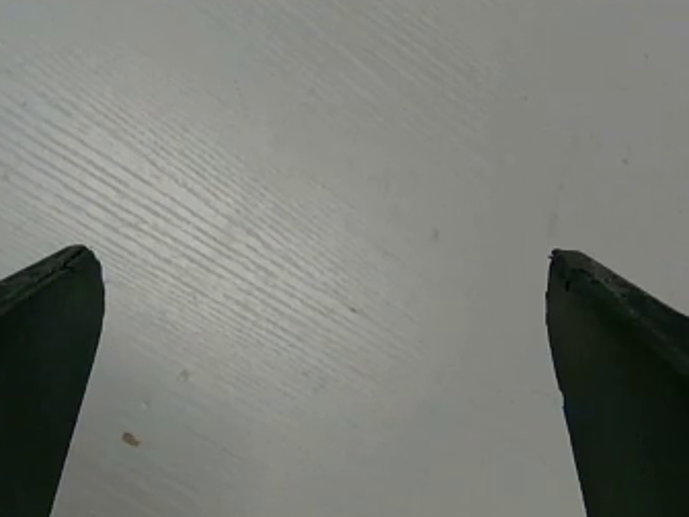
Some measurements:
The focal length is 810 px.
I want to know how far pixel x=474, y=425 is from the camera. Measure in cm.
approx. 36.5 centimeters
I want to know how far pixel x=204, y=175 is from the camera. Measure in cm.
approx. 32.2 centimeters
I want to know how far pixel x=491, y=15 is from the camera. Measure in cm.
approx. 38.1 centimeters
I want to know how far pixel x=156, y=66 is from the camera. Measure in cm.
approx. 31.6 centimeters
